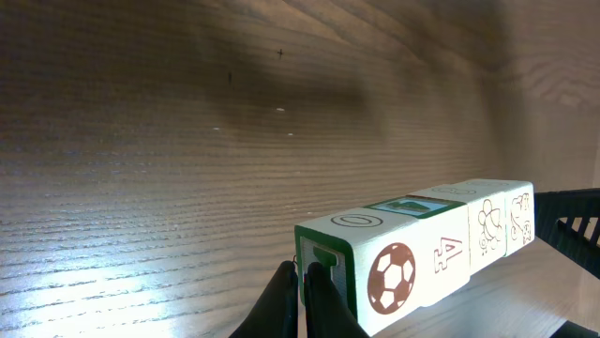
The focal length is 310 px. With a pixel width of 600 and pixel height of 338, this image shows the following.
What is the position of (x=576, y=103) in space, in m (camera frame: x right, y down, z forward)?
(0.493, -0.119, 0.542)

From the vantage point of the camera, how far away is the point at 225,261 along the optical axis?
7.38 inches

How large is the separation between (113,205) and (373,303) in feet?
0.43

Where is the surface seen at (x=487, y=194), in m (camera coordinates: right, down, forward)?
(0.075, 0.010, 0.121)

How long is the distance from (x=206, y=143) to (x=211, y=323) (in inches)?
4.36

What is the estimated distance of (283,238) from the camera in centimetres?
21.0

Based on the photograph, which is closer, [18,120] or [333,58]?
[18,120]

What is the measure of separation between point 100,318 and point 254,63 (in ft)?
0.53

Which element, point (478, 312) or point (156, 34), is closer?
point (156, 34)

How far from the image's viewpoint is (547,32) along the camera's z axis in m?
0.43

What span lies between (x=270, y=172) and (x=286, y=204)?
2.6cm

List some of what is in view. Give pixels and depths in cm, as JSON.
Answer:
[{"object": "blocks", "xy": [423, 253], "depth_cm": 9.7}]

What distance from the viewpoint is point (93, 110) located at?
0.462 feet

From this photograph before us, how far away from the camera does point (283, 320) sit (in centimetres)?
6.1

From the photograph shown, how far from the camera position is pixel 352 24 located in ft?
0.74

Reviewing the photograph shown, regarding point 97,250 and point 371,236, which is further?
point 97,250

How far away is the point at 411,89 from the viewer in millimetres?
271

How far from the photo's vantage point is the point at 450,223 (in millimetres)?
105
